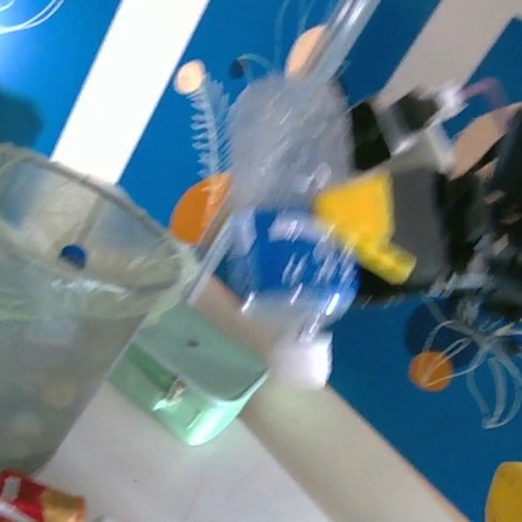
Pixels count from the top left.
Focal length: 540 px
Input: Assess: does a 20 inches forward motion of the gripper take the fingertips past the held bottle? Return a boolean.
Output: true
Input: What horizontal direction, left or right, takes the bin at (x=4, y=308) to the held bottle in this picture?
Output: right
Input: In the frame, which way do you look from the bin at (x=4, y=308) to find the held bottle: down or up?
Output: up
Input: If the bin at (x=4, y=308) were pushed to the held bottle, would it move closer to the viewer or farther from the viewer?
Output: closer
